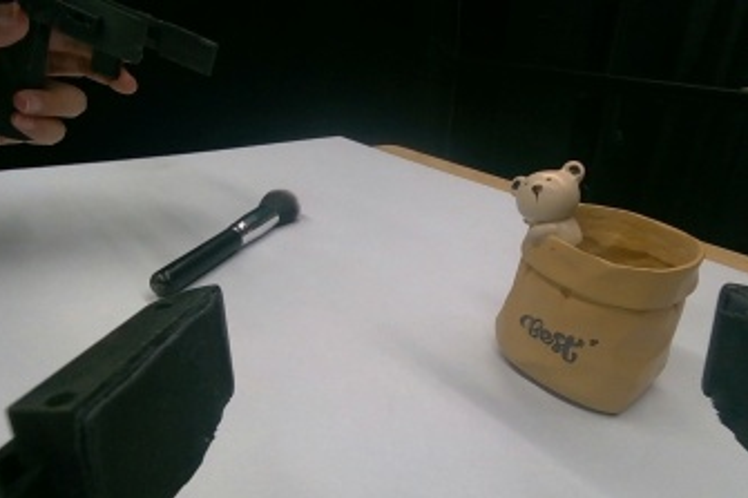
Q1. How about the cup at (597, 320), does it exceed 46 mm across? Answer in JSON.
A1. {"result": true}

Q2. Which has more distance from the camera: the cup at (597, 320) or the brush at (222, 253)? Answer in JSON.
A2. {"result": "brush"}

